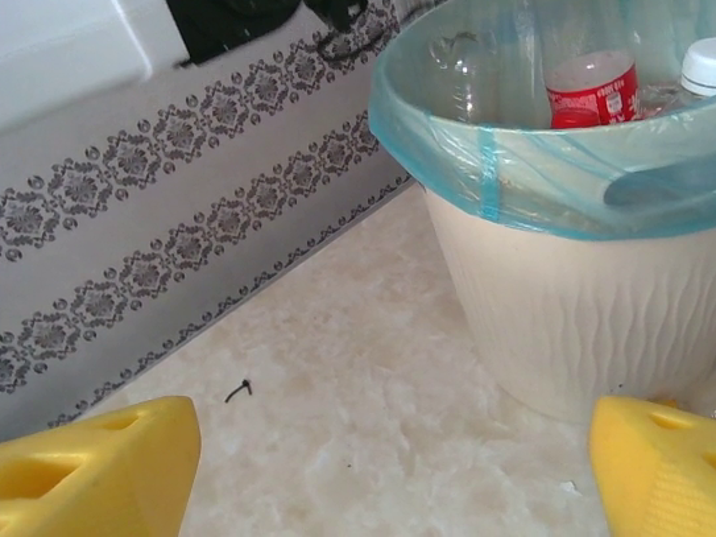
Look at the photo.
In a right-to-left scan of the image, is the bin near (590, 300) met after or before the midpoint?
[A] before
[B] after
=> [A]
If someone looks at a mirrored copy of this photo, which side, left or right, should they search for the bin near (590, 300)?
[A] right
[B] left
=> [B]
